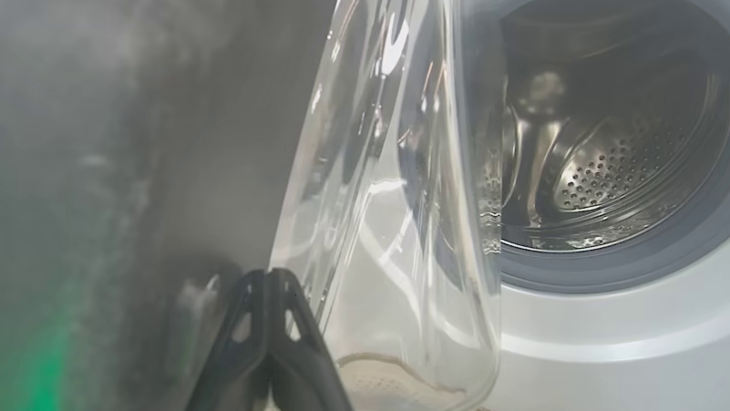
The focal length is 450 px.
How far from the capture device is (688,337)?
0.50m

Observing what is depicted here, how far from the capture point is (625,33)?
417 millimetres

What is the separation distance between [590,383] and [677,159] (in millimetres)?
252

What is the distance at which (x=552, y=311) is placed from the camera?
21.03 inches

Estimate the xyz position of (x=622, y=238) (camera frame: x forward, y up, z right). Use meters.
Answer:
(0.502, -0.033, 0.254)

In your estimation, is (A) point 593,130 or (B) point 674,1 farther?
(A) point 593,130

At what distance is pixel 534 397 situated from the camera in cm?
56.7

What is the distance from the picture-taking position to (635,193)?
0.49 meters

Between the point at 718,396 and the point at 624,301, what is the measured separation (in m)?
0.13

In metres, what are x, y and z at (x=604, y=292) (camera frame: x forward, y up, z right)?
(0.515, -0.090, 0.243)

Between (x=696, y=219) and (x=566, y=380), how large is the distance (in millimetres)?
215

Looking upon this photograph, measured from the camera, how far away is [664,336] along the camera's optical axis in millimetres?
507

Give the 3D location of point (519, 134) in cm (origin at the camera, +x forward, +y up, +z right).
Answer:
(50.4, 7.4, 15.7)

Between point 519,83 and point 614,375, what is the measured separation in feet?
1.06

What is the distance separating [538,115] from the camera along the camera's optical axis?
489 mm

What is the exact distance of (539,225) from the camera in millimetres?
534

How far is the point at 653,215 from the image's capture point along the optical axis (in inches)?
19.16

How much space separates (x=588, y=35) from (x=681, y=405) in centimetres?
39.3
